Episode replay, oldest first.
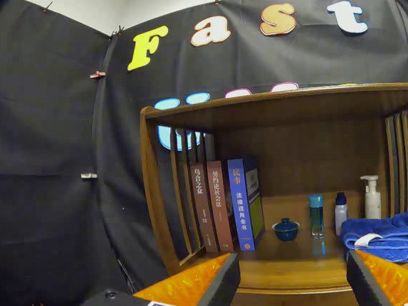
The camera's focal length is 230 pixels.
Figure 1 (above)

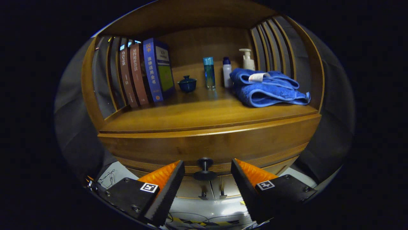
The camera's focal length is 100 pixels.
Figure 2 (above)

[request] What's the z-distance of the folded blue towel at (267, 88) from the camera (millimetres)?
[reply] 167
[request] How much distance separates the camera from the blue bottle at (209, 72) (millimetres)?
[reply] 339
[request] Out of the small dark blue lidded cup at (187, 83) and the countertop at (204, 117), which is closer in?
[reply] countertop
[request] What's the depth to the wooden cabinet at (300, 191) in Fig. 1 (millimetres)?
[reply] 645
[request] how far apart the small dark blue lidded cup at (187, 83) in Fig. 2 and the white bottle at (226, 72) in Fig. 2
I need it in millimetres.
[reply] 151
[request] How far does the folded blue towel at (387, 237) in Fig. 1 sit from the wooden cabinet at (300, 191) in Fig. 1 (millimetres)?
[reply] 345
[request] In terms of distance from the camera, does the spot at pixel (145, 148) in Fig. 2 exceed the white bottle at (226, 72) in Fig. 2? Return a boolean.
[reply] False
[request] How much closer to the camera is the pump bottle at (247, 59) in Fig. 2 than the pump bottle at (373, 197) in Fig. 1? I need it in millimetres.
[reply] 154
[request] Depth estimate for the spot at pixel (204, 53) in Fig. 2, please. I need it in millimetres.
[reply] 377
